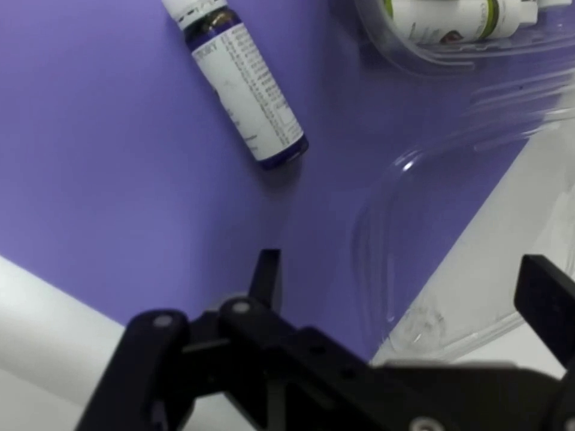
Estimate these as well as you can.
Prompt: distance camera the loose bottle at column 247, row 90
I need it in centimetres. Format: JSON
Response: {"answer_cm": 17.3}

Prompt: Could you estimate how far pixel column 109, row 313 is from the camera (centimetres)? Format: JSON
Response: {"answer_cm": 19.1}

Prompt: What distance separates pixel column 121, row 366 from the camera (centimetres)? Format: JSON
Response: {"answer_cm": 9.4}

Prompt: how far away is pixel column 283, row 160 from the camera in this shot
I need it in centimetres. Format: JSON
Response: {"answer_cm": 18.7}

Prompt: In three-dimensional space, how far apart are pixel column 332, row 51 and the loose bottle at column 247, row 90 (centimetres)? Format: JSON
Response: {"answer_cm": 5.8}

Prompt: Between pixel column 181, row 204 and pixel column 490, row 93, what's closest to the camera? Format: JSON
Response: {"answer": "pixel column 181, row 204"}

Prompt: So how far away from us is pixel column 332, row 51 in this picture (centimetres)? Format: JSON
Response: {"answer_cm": 20.7}

